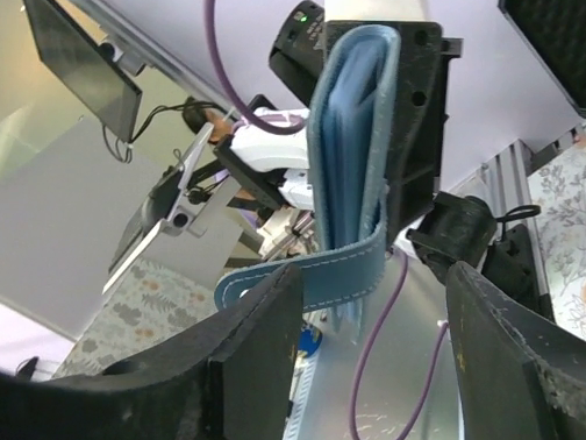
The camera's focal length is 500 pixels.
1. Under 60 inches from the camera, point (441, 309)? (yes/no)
yes
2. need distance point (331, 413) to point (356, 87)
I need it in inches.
around 26.4 inches
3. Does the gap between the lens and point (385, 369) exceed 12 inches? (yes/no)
yes
